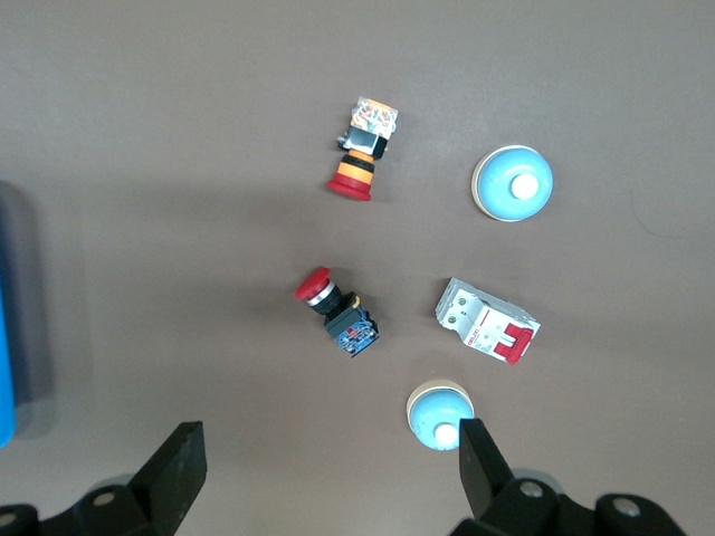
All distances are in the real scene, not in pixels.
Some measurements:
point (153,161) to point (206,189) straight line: 5.1cm
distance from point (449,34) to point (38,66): 34.1cm
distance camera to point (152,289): 40.4cm
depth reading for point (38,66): 35.8cm
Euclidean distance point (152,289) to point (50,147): 14.9cm
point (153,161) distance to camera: 37.5cm
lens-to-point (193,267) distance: 39.8cm
